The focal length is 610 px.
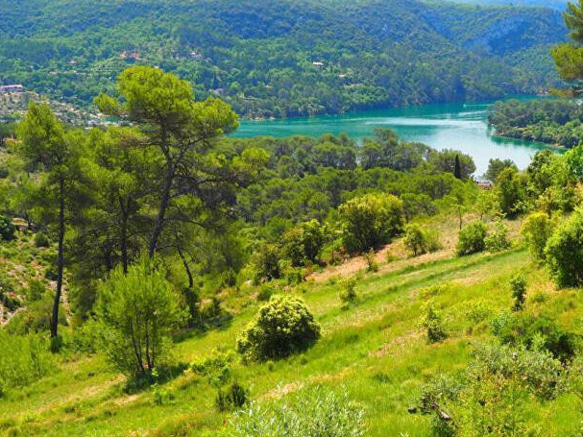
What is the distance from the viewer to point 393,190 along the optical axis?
2375 inches

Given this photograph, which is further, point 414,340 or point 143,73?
point 143,73

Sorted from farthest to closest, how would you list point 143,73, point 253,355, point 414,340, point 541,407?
1. point 143,73
2. point 253,355
3. point 414,340
4. point 541,407

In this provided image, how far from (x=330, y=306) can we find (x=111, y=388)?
23.8 ft

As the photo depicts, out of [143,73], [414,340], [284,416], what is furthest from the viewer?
[143,73]

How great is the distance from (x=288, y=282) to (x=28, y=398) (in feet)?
38.6

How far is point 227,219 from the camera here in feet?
93.5

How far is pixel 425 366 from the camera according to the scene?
11.6 metres

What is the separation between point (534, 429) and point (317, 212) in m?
58.2

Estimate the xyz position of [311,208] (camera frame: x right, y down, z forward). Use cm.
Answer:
(220, -95, 6408)

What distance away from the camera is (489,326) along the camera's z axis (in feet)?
39.6

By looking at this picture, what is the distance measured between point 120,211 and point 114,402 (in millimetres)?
14485

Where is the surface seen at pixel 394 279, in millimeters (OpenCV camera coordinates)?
(3928, 2356, 23001)

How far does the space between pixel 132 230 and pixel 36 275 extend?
3745cm

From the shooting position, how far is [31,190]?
93.2ft

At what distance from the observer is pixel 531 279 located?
15.4m

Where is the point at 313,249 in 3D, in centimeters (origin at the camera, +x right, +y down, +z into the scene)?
(122, 166, 3276)

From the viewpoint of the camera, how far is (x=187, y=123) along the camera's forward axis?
88.7 ft

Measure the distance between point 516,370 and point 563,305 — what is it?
5408 millimetres

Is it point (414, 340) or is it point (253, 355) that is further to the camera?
point (253, 355)

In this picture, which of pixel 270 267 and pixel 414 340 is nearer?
pixel 414 340

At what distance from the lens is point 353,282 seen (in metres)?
21.8

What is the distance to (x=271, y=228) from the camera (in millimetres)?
52359
